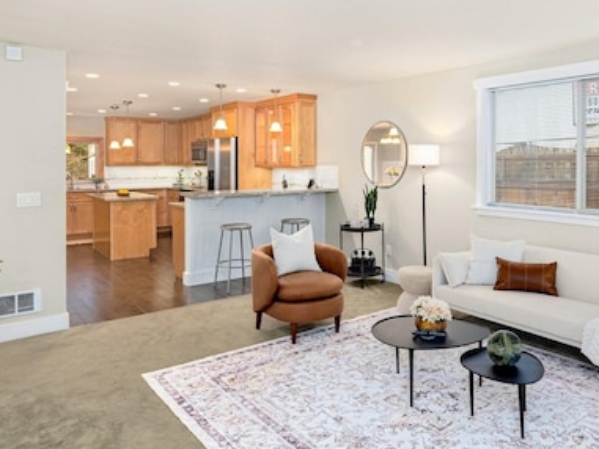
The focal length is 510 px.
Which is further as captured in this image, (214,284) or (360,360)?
(214,284)

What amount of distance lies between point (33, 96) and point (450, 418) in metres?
4.38

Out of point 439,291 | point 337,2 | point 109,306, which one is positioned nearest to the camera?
point 337,2

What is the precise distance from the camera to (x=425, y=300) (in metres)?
3.28

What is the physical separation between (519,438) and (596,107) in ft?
10.4

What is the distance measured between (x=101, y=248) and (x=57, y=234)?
13.7 feet

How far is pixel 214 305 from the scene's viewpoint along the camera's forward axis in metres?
5.71

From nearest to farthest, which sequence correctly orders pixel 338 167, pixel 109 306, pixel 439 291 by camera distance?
pixel 439 291 → pixel 109 306 → pixel 338 167

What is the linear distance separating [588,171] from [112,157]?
960cm

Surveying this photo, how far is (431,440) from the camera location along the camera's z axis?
2684mm

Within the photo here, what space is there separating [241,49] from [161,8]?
4.04ft

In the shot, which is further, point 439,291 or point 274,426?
point 439,291

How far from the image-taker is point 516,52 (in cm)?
466

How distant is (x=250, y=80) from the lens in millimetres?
6527

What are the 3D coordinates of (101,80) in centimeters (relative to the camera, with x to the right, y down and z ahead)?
(-242, -177, 680)

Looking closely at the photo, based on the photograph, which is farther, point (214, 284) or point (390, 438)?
point (214, 284)

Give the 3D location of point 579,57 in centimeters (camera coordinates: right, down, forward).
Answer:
(246, -147, 435)

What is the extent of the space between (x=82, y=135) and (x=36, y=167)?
22.5 ft

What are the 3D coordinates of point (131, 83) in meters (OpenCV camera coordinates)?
(-2.13, -1.80, 7.01)

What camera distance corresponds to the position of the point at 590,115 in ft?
14.5

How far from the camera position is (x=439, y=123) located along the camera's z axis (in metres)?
5.76

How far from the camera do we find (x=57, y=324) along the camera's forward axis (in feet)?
16.5

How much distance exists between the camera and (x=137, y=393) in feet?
11.6
